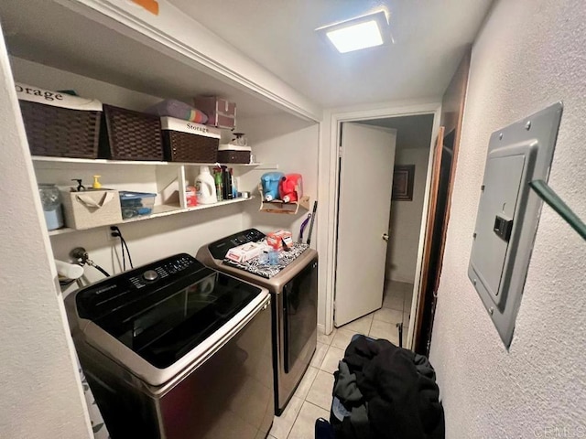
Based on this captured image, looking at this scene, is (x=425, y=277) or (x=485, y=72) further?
(x=425, y=277)

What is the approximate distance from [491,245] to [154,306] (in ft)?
4.17

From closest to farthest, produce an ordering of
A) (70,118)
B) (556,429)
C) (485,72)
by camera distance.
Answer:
(556,429), (485,72), (70,118)

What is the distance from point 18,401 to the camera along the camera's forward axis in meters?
0.42

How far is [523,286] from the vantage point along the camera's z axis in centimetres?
42

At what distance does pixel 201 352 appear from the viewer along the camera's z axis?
0.90m

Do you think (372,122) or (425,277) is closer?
(425,277)

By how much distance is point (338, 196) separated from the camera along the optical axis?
2.08 metres

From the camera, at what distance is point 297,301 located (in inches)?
63.9

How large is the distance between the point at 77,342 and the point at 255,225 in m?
1.52

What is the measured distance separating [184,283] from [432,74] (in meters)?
1.72

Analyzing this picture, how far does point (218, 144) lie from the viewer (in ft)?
5.15

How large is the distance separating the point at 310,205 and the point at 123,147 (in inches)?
54.8

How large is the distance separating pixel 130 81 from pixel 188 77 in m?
0.32

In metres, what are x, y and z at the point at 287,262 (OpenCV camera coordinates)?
(-0.03, 0.29, 1.63)

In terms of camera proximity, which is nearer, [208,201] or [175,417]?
[175,417]

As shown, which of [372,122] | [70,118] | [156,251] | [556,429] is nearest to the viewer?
[556,429]

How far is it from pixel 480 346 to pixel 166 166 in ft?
5.30

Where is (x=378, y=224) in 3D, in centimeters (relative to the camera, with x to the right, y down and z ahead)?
(88, 5, 245)

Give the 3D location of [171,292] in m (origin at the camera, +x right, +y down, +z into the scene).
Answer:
(-0.61, 0.37, 1.20)

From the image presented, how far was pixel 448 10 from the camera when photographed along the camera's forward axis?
0.75 meters

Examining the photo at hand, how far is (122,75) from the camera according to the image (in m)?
1.14

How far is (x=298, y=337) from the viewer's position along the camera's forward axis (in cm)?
171
